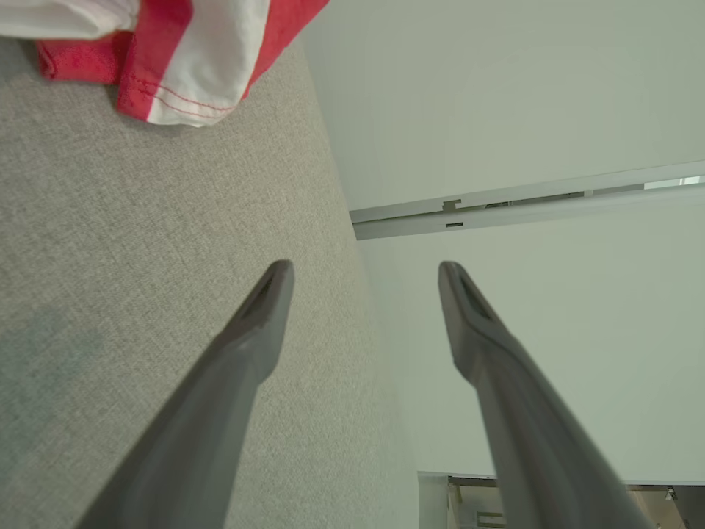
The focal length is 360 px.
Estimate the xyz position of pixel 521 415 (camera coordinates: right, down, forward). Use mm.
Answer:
(30, 27, 63)

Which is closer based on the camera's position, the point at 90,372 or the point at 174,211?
the point at 90,372

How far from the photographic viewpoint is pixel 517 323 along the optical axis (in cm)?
84.6

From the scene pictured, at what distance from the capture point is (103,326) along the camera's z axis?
0.140 m

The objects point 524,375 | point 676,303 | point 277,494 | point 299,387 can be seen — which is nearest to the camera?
point 524,375

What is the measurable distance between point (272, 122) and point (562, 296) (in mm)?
758

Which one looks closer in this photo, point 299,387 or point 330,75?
point 299,387

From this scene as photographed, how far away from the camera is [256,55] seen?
14.3cm

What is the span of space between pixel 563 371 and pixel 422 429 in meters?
0.474

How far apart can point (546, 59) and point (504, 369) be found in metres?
0.658

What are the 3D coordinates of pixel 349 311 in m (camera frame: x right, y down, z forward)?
(-0.002, 0.051, 0.393)

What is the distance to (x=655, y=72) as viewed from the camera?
52.5cm

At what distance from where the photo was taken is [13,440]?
112 mm

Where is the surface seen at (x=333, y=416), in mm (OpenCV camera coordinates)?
(-16, 136, 323)

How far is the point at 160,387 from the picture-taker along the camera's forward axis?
16.2 cm

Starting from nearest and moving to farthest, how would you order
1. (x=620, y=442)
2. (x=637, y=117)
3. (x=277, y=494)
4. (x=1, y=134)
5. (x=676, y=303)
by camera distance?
(x=1, y=134), (x=277, y=494), (x=637, y=117), (x=676, y=303), (x=620, y=442)

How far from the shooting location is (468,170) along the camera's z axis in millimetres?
678

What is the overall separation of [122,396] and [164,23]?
14.9 centimetres

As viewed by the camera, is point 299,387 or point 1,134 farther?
point 299,387

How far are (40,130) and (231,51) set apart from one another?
0.245 feet

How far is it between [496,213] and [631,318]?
0.401m

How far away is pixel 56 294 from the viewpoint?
12.5cm

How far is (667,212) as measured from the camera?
0.640 meters
